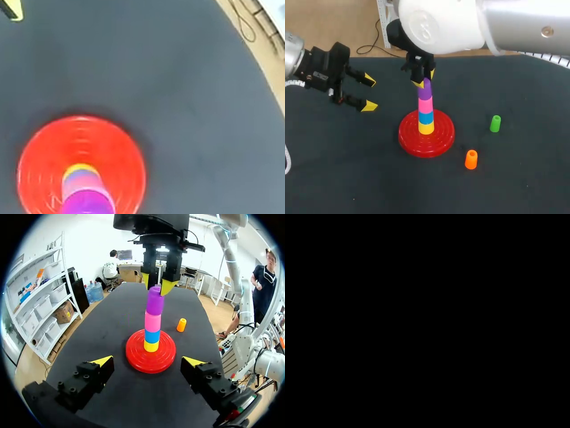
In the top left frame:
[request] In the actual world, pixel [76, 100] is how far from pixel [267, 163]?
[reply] 35.7 cm.
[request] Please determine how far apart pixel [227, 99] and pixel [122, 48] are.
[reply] 19.0 cm.
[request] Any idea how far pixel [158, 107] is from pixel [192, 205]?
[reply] 16.1 cm.
